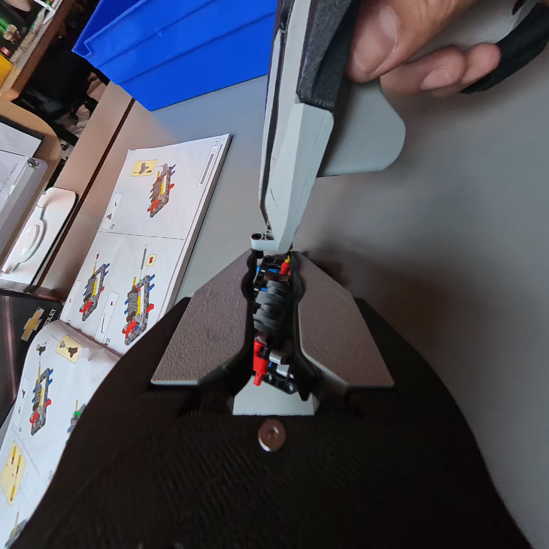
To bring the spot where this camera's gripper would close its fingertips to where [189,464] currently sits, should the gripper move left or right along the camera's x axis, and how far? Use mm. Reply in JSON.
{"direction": "left", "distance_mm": 17}

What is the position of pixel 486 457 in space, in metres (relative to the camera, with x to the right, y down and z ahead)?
(0.099, 0.085, 0.108)

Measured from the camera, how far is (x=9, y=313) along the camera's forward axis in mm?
271

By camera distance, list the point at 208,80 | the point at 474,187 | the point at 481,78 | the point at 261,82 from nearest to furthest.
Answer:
the point at 481,78
the point at 474,187
the point at 261,82
the point at 208,80

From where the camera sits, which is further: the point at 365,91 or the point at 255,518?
the point at 365,91

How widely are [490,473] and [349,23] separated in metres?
0.187

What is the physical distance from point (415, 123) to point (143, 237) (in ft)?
0.950

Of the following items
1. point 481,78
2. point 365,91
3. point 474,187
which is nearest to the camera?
point 365,91

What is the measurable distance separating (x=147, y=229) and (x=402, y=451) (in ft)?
1.000

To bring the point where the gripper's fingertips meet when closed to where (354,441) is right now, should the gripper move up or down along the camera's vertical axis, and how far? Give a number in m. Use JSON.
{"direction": "down", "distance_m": 0.050}

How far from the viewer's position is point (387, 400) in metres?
0.060

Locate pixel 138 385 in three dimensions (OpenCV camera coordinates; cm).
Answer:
(-3.7, 3.0, 6.3)

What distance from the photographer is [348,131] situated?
0.098 m

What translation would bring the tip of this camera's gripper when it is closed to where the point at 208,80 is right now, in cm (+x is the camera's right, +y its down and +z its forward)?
(-8.5, -23.6, 14.6)

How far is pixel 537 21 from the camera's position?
3.90 inches

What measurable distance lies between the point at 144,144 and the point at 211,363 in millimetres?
408

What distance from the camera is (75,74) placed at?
158.1 cm

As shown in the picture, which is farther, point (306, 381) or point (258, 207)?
point (258, 207)

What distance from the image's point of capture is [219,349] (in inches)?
2.88

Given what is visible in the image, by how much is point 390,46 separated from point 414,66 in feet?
0.150

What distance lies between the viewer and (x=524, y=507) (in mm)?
99

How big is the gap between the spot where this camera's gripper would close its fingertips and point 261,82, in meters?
0.244

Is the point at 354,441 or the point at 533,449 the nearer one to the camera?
the point at 354,441

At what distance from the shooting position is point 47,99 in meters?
1.550

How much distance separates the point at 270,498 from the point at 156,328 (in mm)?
60

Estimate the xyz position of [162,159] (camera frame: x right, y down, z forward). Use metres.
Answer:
(-0.150, -0.155, 0.310)

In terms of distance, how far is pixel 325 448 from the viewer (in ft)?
0.157
